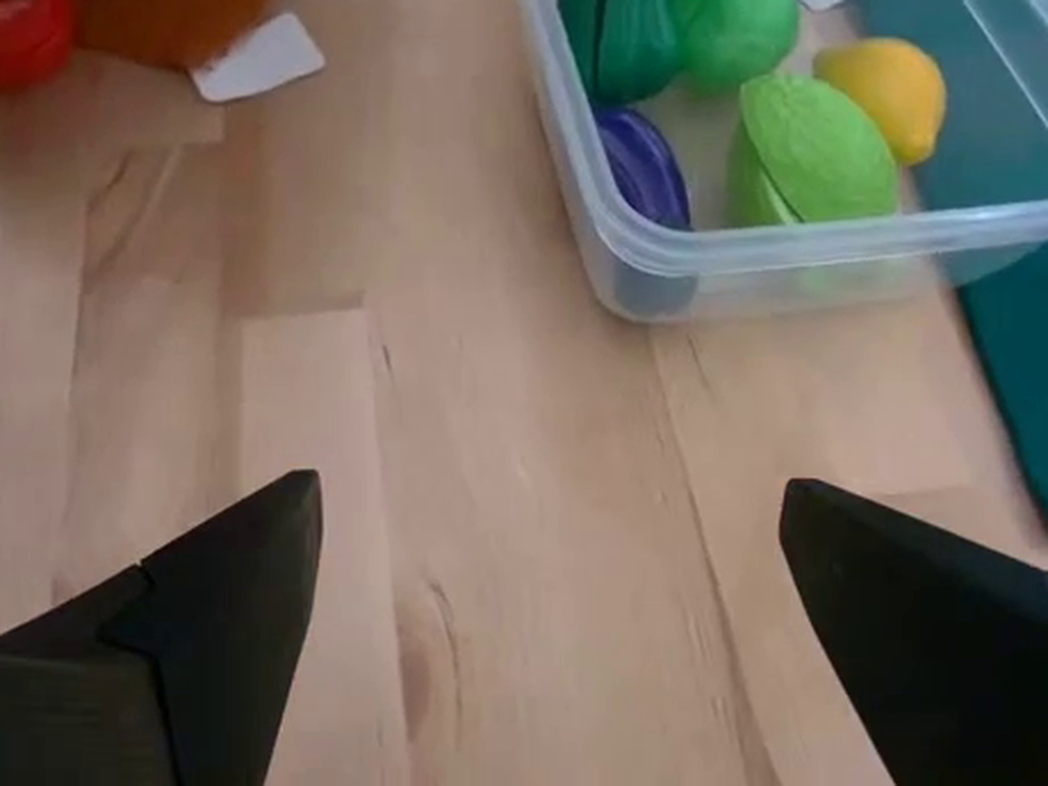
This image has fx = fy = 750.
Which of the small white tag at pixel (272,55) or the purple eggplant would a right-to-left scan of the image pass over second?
The small white tag

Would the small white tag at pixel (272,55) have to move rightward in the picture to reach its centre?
Yes

